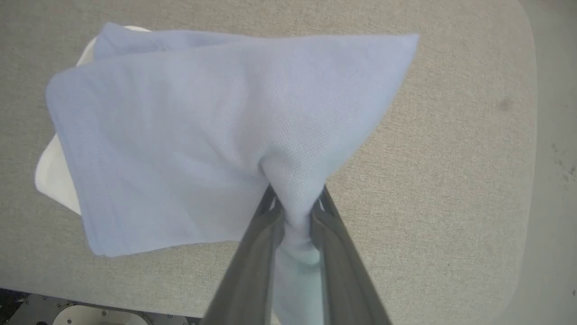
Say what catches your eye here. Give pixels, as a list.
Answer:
- shirt (180, 135)

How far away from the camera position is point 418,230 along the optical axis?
235 millimetres

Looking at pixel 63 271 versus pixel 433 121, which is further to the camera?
pixel 433 121

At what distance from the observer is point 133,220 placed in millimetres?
165

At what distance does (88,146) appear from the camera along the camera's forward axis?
0.494 ft

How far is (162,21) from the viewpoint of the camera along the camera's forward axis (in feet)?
0.657

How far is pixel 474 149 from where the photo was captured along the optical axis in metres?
0.251

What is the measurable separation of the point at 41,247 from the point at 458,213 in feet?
1.359

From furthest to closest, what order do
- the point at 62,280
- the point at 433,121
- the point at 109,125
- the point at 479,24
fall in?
1. the point at 479,24
2. the point at 433,121
3. the point at 62,280
4. the point at 109,125

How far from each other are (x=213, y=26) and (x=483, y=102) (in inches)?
12.27

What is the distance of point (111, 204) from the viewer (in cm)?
16.0

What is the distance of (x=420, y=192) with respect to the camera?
0.236m

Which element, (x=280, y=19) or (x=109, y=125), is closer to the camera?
(x=109, y=125)

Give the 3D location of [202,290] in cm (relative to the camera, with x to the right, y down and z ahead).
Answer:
(-7.9, 11.8, 20.2)

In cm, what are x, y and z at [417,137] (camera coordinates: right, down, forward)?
(13.8, -2.6, 23.6)

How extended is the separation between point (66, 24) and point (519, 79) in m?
0.505

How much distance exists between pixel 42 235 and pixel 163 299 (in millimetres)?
121

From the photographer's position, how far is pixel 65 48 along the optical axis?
18.5cm
